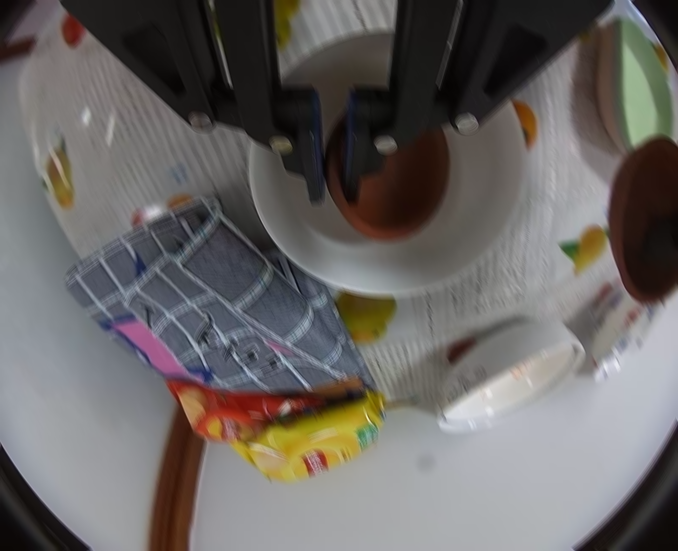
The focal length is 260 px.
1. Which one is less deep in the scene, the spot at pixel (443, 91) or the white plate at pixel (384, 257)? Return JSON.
{"value": "spot at pixel (443, 91)"}
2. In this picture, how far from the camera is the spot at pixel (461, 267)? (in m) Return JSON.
{"value_m": 0.124}
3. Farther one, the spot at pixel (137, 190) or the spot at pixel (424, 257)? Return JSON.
{"value": "spot at pixel (137, 190)"}
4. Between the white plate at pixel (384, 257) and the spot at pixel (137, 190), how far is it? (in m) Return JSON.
{"value_m": 0.192}
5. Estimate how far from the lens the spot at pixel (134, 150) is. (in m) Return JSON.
{"value_m": 0.140}
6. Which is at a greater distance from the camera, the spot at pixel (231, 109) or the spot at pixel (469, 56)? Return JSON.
{"value": "spot at pixel (231, 109)"}
